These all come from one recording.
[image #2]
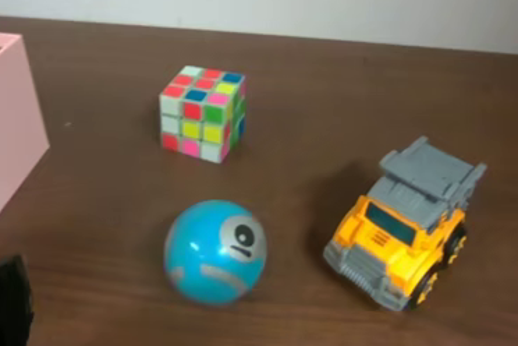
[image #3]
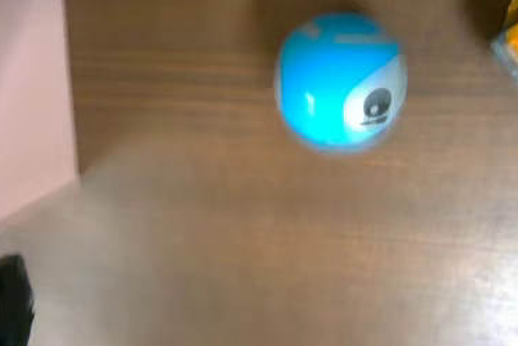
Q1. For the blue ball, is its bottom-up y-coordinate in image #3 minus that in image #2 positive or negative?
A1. positive

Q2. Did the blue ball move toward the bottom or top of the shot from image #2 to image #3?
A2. top

